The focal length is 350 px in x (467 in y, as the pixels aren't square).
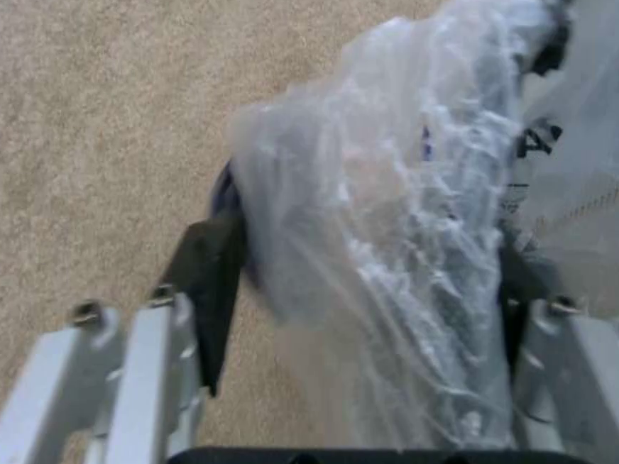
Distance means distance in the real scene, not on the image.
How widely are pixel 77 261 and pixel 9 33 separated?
199 millimetres

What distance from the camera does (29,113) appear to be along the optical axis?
0.334m

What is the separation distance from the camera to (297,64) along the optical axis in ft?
1.163

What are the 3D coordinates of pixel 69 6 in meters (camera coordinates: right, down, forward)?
(-0.251, -0.177, 0.354)

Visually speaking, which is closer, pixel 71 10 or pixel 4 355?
pixel 4 355

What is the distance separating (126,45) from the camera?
0.350 metres

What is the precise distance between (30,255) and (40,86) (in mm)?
128

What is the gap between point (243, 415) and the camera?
318mm

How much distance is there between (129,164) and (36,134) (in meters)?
0.095

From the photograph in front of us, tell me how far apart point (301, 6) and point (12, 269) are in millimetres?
337

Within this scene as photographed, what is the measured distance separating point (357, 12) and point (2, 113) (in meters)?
0.365

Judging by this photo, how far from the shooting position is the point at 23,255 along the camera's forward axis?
31.2 cm

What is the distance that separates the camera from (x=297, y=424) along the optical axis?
1.067 feet

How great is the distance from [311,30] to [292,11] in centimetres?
2.6

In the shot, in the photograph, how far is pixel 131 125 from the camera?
336mm

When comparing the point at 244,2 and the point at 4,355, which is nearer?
the point at 4,355

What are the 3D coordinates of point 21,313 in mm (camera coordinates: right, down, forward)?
(-256, 54, 304)

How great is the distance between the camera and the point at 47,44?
13.65 inches

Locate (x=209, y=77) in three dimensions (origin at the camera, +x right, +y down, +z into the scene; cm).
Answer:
(-10.1, -11.7, 34.7)

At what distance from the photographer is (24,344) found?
0.300 metres
